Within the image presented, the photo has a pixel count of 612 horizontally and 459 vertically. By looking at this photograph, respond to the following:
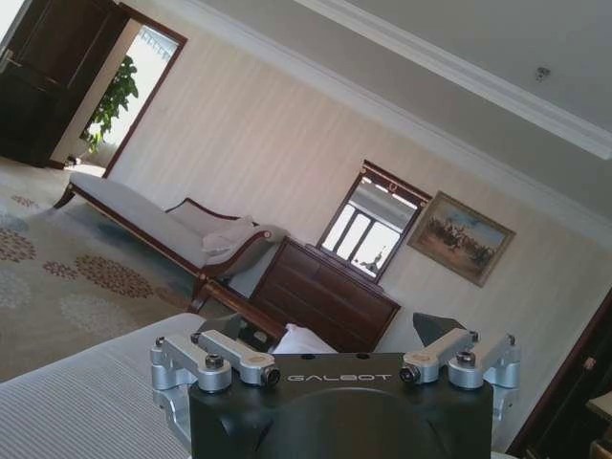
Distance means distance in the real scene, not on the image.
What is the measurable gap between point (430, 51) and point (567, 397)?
314.4 centimetres

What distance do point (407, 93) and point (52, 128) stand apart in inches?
146.74

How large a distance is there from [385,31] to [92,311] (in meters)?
2.666

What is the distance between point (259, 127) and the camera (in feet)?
12.735

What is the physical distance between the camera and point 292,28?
3272 millimetres

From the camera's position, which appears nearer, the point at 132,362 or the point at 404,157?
the point at 132,362

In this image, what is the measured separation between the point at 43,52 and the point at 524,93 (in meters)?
4.264

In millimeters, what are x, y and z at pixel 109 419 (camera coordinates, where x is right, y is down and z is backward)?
(-469, 435, -881)

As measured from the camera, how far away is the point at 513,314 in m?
3.502

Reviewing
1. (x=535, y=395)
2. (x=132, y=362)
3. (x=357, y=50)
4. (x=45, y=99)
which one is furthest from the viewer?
(x=45, y=99)

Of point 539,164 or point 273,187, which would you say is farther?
point 273,187

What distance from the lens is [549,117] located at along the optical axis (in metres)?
2.584

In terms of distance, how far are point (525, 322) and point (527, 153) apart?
5.110ft

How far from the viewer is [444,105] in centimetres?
307.6

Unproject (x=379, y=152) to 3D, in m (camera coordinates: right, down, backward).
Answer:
(0.700, -0.813, -3.726)

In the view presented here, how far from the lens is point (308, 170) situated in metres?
3.803

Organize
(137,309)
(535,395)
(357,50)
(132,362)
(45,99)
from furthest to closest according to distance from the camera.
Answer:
(45,99)
(535,395)
(357,50)
(137,309)
(132,362)

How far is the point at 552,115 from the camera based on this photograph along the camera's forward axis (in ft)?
8.439

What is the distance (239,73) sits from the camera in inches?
154.72

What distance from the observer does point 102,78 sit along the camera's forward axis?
14.393 ft

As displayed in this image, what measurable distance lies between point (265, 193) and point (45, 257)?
199.5 centimetres

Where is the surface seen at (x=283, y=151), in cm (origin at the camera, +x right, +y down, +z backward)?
(-25.2, -84.7, -384.3)
